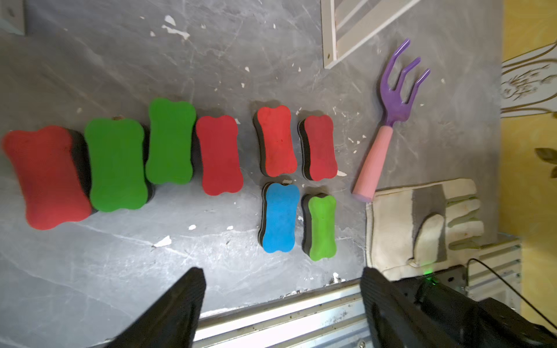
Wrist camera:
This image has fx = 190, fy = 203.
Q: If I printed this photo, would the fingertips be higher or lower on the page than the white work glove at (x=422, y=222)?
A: The fingertips are lower in the photo.
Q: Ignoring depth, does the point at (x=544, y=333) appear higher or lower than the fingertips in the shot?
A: The point at (x=544, y=333) is lower in the shot.
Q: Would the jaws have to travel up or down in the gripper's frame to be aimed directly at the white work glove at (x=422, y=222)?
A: Go down.
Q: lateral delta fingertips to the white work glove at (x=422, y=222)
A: About 0.229 m right.
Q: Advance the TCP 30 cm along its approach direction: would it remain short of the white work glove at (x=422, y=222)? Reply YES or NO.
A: NO
